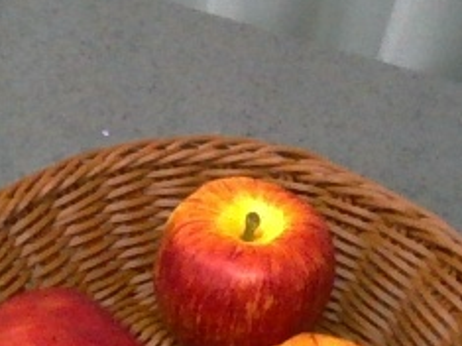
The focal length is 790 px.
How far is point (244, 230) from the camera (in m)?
0.30
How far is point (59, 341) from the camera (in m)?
0.25
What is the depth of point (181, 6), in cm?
62.2
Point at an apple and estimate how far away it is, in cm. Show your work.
Position in the image: (244, 266)
Opposite edges: (162, 310), (323, 218)
Span in pixels = √((323 - 162)² + (310 - 218)²) = 185 px
True span ≈ 7.1 cm
Distance = focal length × true span / span in pixels = 790 × 7.1 / 185 = 30.3 cm
